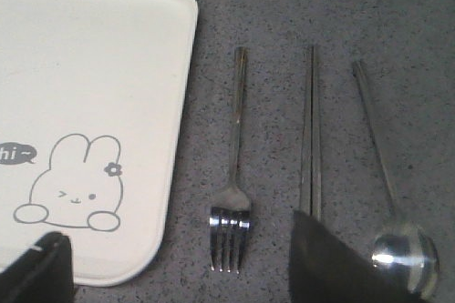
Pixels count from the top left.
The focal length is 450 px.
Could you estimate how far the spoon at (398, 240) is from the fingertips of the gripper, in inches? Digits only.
8.0

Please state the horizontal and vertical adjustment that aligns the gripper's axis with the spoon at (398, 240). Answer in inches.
right by 5.1, down by 3.2

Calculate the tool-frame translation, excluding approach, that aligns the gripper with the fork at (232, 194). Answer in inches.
right by 1.3, down by 2.5

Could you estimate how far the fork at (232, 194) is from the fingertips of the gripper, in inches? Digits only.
6.7

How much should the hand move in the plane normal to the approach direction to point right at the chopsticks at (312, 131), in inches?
right by 3.6, down by 1.4

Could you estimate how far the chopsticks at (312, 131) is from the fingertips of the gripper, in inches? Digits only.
8.8

